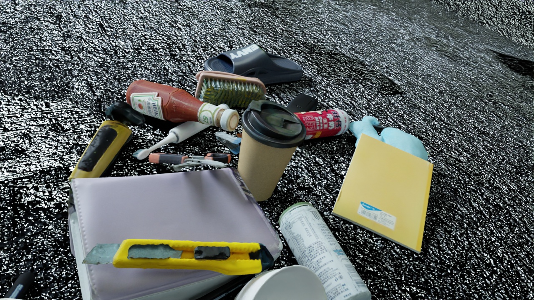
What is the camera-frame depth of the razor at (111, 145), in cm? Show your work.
Edge pixels: (130, 105), (69, 180)
Physical span across the view ≈ 13.8 cm
Span in pixels = √((130 − 69)² + (180 − 105)²) = 97 px
Focal length ≈ 380 px
Depth = focal length × physical span / span in pixels = 380 × 13.8 / 97 = 54.1 cm
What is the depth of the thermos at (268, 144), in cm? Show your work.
Edge pixels: (263, 100), (263, 201)
Physical span across the view ≈ 14.8 cm
Span in pixels = 201 − 100 = 101 px
Depth = focal length × physical span / span in pixels = 380 × 14.8 / 101 = 55.7 cm
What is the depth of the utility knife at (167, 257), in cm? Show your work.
Edge pixels: (87, 254), (274, 260)
Physical span across the view ≈ 17.4 cm
Span in pixels = √((274 − 87)² + (260 − 254)²) = 187 px
Depth = focal length × physical span / span in pixels = 380 × 17.4 / 187 = 35.4 cm
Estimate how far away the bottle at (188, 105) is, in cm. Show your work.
Edge pixels: (126, 93), (239, 121)
Physical span across the view ≈ 19.1 cm
Span in pixels = √((239 − 126)² + (121 − 93)²) = 116 px
Depth = focal length × physical span / span in pixels = 380 × 19.1 / 116 = 62.6 cm
